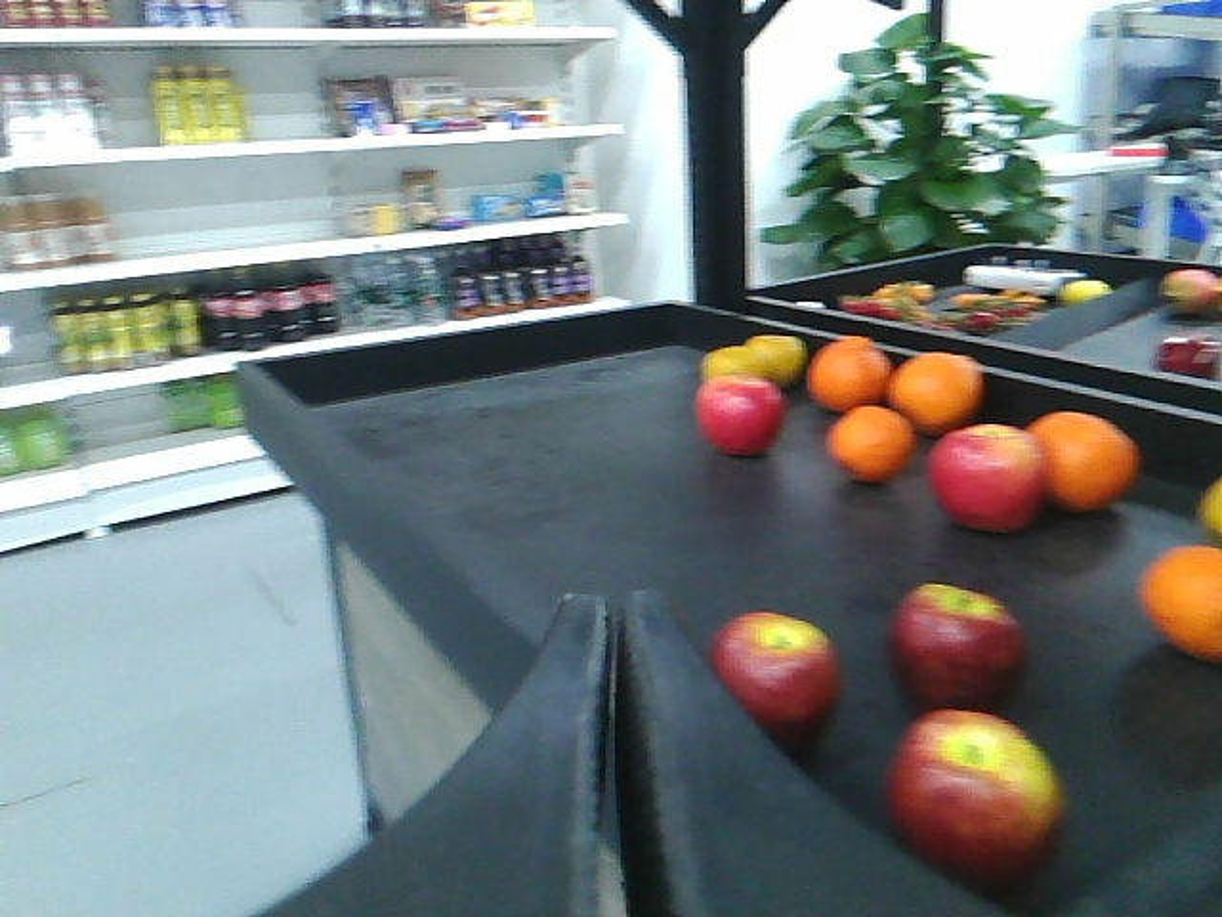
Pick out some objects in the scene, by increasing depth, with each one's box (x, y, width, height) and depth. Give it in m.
1. red apple: [888, 709, 176, 181], 0.421 m
2. red apple: [710, 611, 130, 142], 0.518 m
3. red apple: [890, 583, 135, 128], 0.549 m
4. orange fruit: [1138, 544, 84, 119], 0.622 m
5. red apple: [928, 424, 116, 109], 0.805 m
6. orange fruit: [1027, 411, 113, 101], 0.835 m
7. orange fruit: [825, 405, 91, 78], 0.930 m
8. red apple: [695, 374, 90, 83], 1.014 m
9. orange fruit: [886, 352, 97, 84], 1.051 m
10. orange fruit: [808, 336, 84, 77], 1.152 m
11. yellow fruit: [701, 346, 67, 34], 1.227 m
12. yellow fruit: [745, 334, 63, 54], 1.267 m
13. red apple: [1159, 267, 59, 48], 1.542 m
14. yellow fruit: [1058, 279, 53, 27], 1.626 m
15. yellow bottle: [151, 65, 36, 80], 2.577 m
16. yellow bottle: [176, 65, 40, 78], 2.604 m
17. yellow bottle: [206, 65, 40, 76], 2.650 m
18. green leafy plant: [762, 13, 315, 256], 2.794 m
19. white shelving unit: [0, 0, 630, 552], 2.856 m

